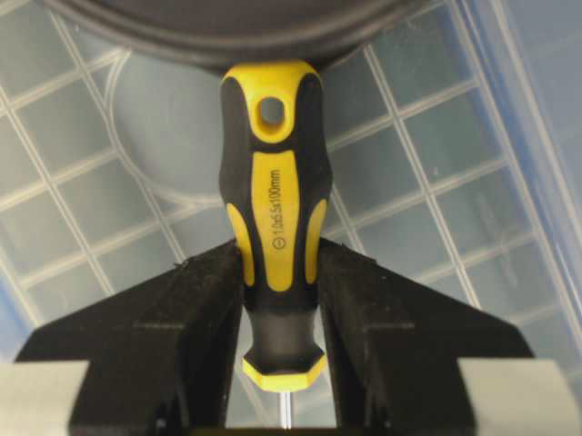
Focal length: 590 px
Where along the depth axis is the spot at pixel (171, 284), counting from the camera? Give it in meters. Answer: 0.111 meters
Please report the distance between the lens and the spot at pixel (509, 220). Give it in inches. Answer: 7.1 inches
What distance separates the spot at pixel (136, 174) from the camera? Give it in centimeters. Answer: 18.2 centimeters
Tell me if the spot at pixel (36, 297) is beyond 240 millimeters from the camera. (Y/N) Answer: N
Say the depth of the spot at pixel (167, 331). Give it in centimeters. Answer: 8.8 centimeters
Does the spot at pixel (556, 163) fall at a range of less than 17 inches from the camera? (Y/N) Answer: Y
